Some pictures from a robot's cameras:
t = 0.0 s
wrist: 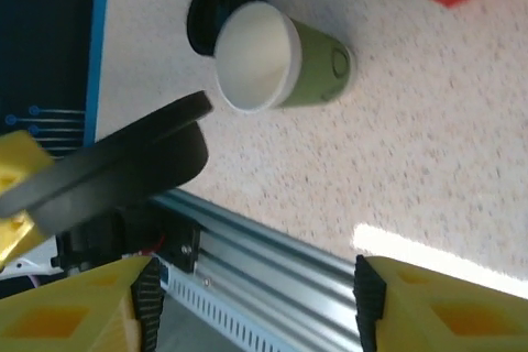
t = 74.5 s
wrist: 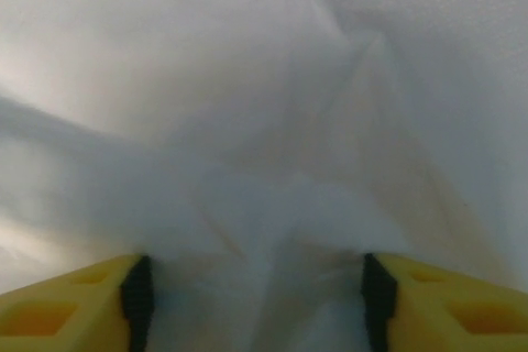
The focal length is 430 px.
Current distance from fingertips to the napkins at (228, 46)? 49 mm
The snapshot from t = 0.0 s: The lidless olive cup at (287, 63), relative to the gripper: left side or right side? right
